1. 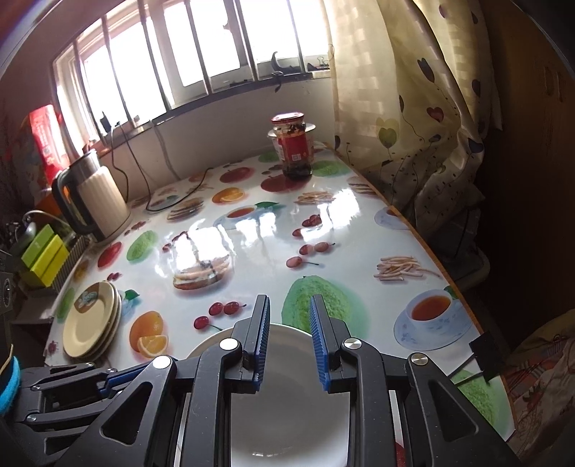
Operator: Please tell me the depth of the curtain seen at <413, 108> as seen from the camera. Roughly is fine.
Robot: The depth is 42 cm.
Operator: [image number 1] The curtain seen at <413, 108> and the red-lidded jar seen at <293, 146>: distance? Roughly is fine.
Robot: Around 35 cm.
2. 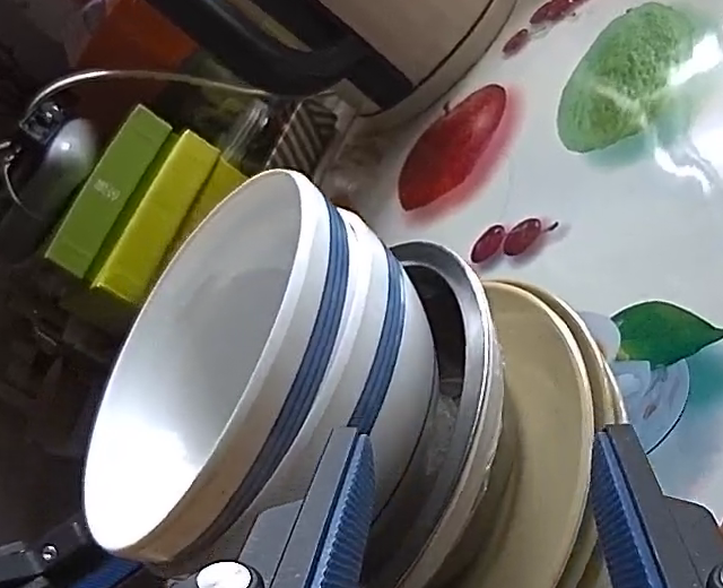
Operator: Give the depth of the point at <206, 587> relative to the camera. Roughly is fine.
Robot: 8 cm from the camera.
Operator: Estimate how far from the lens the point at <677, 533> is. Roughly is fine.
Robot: 8 cm or so.
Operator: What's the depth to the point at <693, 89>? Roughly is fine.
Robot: Roughly 24 cm.
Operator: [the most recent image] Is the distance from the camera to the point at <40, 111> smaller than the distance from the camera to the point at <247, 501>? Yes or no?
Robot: No.
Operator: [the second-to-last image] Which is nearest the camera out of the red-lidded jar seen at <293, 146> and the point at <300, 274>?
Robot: That's the point at <300, 274>.
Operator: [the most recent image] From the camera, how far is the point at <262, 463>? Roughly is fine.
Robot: 14 cm from the camera.
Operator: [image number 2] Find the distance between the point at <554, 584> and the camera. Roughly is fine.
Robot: 14 cm.
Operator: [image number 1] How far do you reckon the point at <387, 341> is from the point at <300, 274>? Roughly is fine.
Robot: Straight line: 13 cm.
